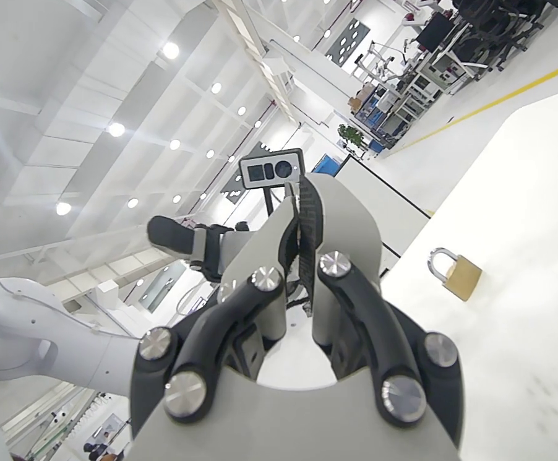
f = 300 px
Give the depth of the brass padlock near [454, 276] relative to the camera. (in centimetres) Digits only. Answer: 35.3
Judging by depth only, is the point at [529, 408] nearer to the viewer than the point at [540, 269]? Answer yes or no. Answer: Yes.
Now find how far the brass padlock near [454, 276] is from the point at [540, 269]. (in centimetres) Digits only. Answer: 8.9
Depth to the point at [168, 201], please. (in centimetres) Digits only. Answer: 624.7
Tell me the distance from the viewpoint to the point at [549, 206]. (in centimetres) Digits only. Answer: 31.1
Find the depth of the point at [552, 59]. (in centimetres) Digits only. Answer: 213.6
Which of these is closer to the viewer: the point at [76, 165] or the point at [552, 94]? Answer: point at [552, 94]
